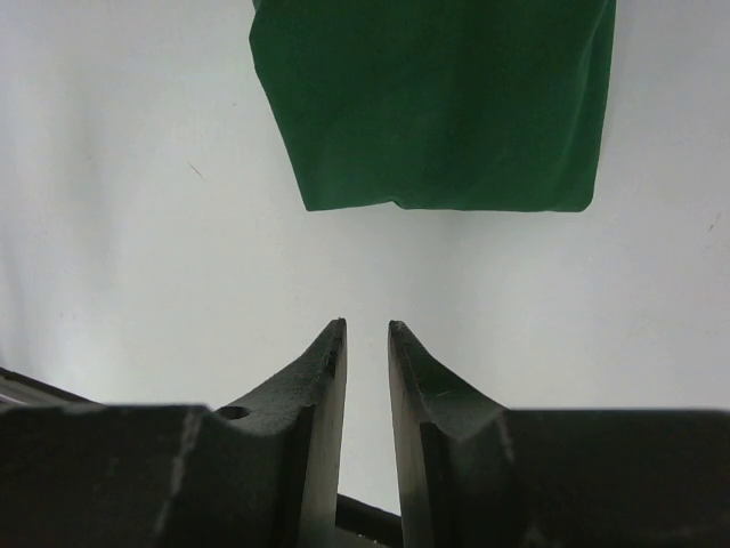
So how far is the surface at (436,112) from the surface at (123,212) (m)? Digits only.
0.244
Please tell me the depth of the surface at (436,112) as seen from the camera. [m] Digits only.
0.200
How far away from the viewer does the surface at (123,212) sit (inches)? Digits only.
12.7
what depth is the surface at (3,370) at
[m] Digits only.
0.464
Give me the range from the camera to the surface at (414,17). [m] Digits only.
0.181
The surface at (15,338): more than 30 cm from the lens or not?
Yes.
